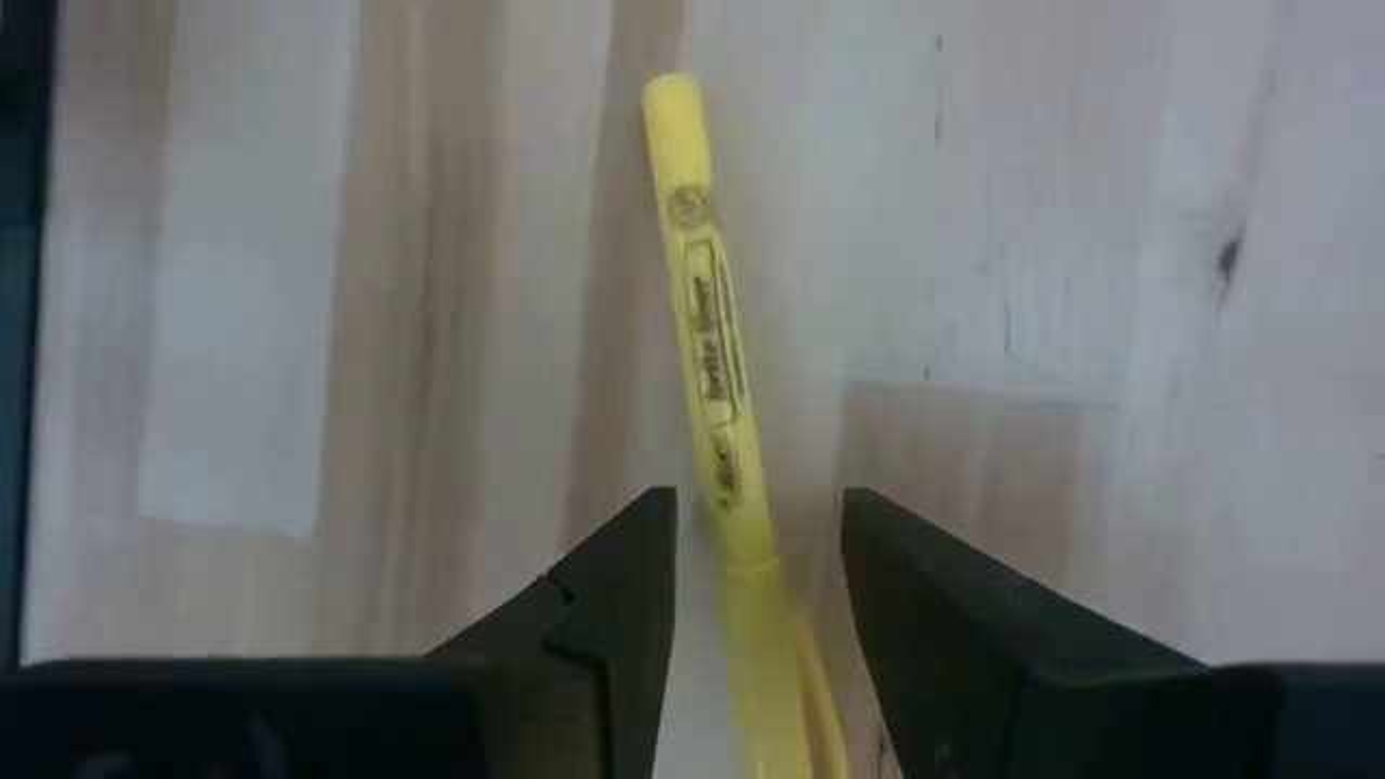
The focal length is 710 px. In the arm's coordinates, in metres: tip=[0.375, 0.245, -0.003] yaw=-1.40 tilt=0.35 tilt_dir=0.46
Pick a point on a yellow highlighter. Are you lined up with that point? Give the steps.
Yellow highlighter: at (710, 371)
Spot straight below the gripper: (760, 510)
Offset right in the image ≈ -0.007 m
Offset up in the image ≈ 0.022 m
Image right, in the arm's axes = (cos(yaw), sin(yaw)) = (cos(-1.40), sin(-1.40)) = (0.170, -0.985)
Image up, in the arm's axes = (-sin(yaw), cos(yaw)) = (0.985, 0.170)
Move = offset right × image right + offset up × image up = -0.007 × (0.170, -0.985) + 0.022 × (0.985, 0.170) = (0.020, 0.011) m
Goal = tip + move = (0.375, 0.245) + (0.020, 0.011) = (0.395, 0.256) m
Length of the move = √(0.020² + 0.011²) = 0.023 m
Lined up (within 0.02 m)? 0.023 ≥ 0.02, so no
